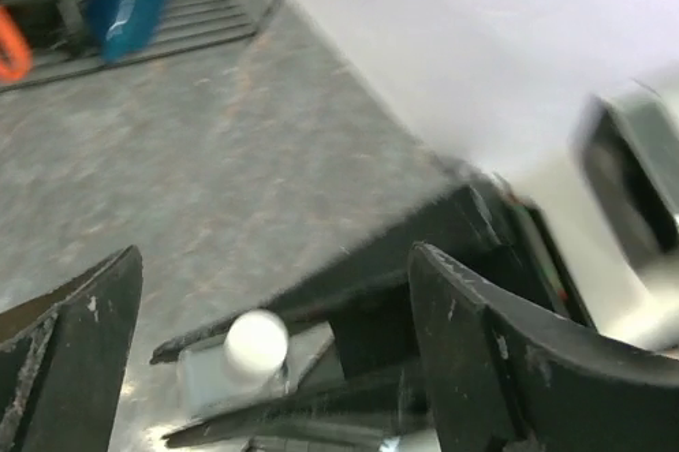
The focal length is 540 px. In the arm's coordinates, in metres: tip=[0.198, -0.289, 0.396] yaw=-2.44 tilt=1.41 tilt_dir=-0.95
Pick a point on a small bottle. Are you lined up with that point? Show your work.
Small bottle: pixel (241, 368)
Where the gripper would land if lowered straight down: (73, 414)
Gap right in the image ~ -0.007 m (measured parallel to the ground, though from here the point appears right of the landing spot)
Gap up in the image ~ -0.028 m (measured parallel to the ground, though from here the point appears above the landing spot)
Image right, in the arm's axes = (cos(yaw), sin(yaw)) = (cos(-2.44), sin(-2.44)) = (-0.764, -0.645)
Image up, in the arm's axes = (-sin(yaw), cos(yaw)) = (0.645, -0.764)
Move = gap right * image right + gap up * image up = -0.007 * (-0.764, -0.645) + (-0.028) * (0.645, -0.764) = (-0.013, 0.026) m
New position = tip + move = (0.198, -0.289) + (-0.013, 0.026) = (0.185, -0.263) m
Length of the move = sqrt((-0.013)**2 + 0.026**2) = 0.029 m
Lined up (within 0.02 m)? 0.029 >= 0.02, so no
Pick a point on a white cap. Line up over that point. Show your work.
White cap: pixel (256, 340)
Where the gripper would land if lowered straight down: (73, 414)
Gap right in the image ~ -0.007 m (measured parallel to the ground, though from here the point appears right of the landing spot)
Gap up in the image ~ -0.023 m (measured parallel to the ground, though from here the point appears above the landing spot)
Image right, in the arm's axes = (cos(yaw), sin(yaw)) = (cos(-2.44), sin(-2.44)) = (-0.764, -0.645)
Image up, in the arm's axes = (-sin(yaw), cos(yaw)) = (0.645, -0.764)
Move = gap right * image right + gap up * image up = -0.007 * (-0.764, -0.645) + (-0.023) * (0.645, -0.764) = (-0.009, 0.022) m
New position = tip + move = (0.198, -0.289) + (-0.009, 0.022) = (0.189, -0.267) m
Length of the move = sqrt((-0.009)**2 + 0.022**2) = 0.024 m
Already lined up (within 0.02 m)? 0.024 >= 0.02, so no
